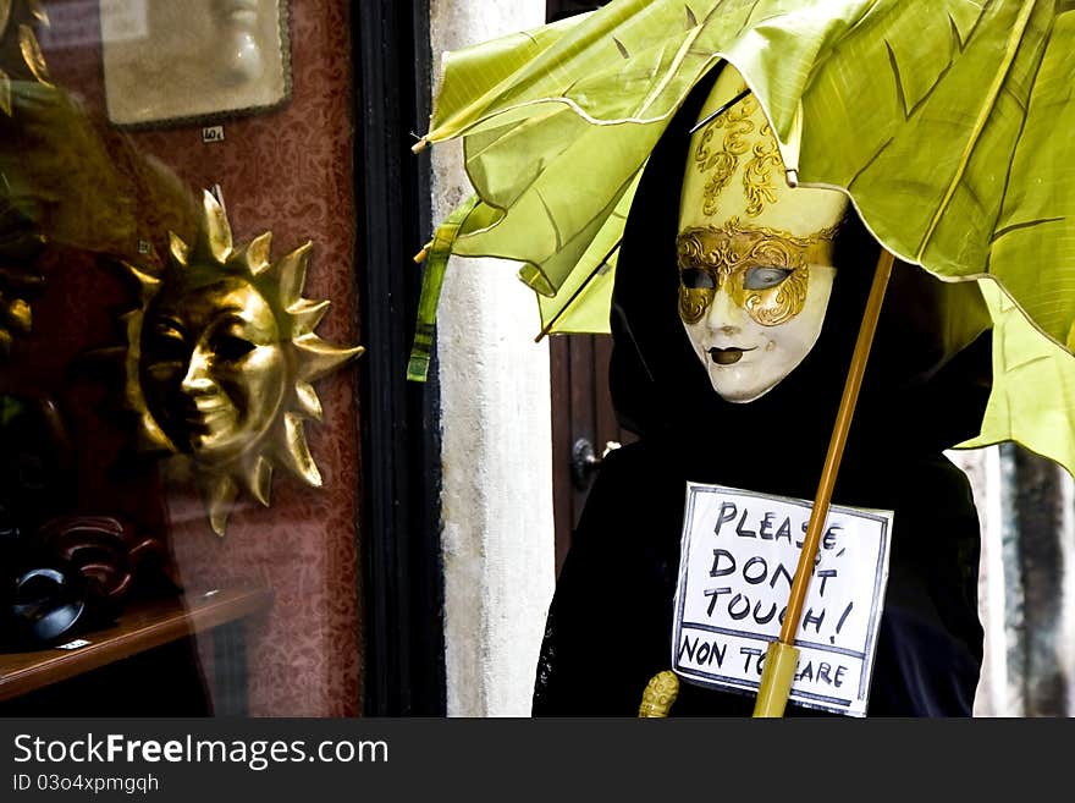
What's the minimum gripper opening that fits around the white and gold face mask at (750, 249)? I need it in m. Best guess: 0.15 m.
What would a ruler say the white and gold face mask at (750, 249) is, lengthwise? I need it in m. My estimate is 0.31 m.
